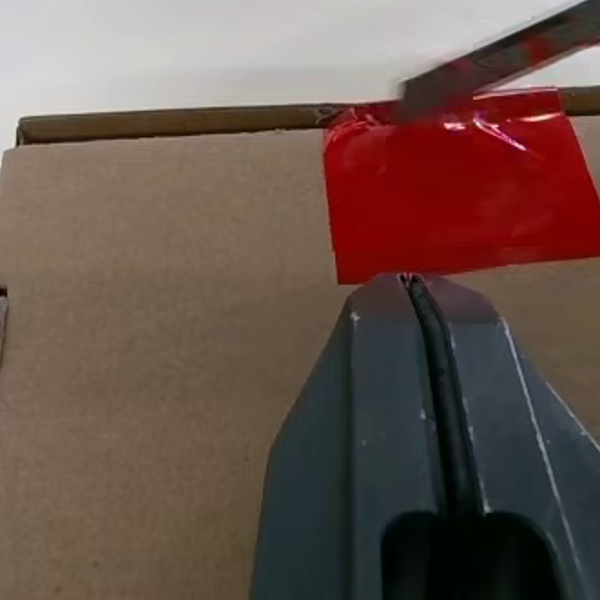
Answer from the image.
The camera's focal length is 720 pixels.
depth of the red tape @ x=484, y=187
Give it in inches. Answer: 4.7 inches.
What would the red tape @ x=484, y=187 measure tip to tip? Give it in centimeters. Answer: 4.5 centimeters.
